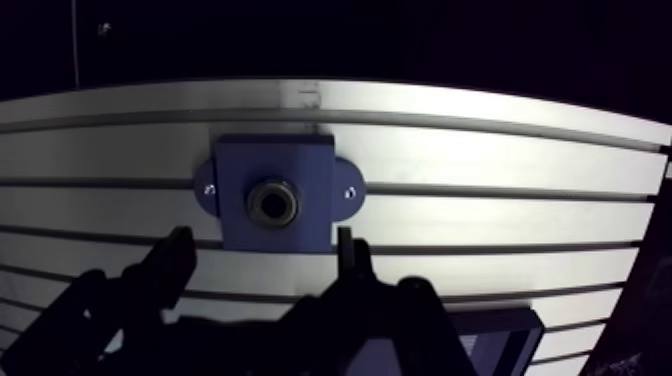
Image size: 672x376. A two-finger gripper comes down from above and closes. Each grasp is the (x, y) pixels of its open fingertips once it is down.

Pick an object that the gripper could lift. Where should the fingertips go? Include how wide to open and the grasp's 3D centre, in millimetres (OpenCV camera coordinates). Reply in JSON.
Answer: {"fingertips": [[212, 187], [343, 192]], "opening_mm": 90, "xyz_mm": [-37, -6, 257]}

